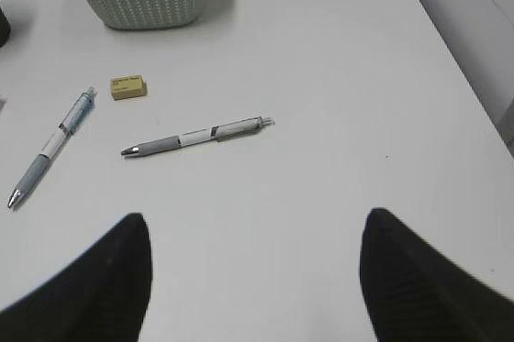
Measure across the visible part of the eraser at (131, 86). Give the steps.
Actual span: about 3.4 cm
Edge pixels: (111, 90), (145, 84)
Apparent span = sqrt((145 - 111)^2 + (90 - 84)^2) = 35 px
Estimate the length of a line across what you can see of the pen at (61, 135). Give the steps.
Actual span: about 14.5 cm
Edge pixels: (10, 207), (95, 90)
Apparent span = sqrt((95 - 10)^2 + (207 - 90)^2) = 145 px
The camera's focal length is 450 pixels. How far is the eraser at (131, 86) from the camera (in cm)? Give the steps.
Distance from the camera = focal length * actual span / apparent span = 450 * 3.4 / 35 = 43.7 cm
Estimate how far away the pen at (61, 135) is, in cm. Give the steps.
Distance from the camera = focal length * actual span / apparent span = 450 * 14.5 / 145 = 45.0 cm
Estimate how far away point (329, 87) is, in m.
0.471
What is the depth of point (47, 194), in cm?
39.6
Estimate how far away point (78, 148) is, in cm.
42.6
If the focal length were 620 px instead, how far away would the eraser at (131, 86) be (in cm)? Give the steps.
Distance from the camera = focal length * actual span / apparent span = 620 * 3.4 / 35 = 60.2 cm
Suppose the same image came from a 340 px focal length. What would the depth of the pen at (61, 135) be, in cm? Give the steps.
Distance from the camera = focal length * actual span / apparent span = 340 * 14.5 / 145 = 34.0 cm
